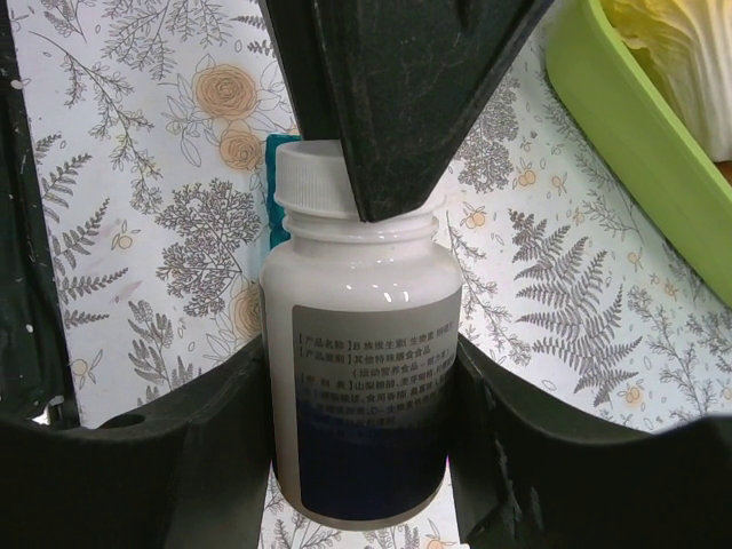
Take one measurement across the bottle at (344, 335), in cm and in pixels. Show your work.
Actual size ~ 4.6 cm
Edges: (264, 328), (456, 346)
Size in the image = sqrt((456 - 264)**2 + (346 - 328)**2) = 193 px
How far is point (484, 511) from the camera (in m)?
0.090
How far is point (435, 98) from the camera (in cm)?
7.7
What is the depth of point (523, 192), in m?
0.340
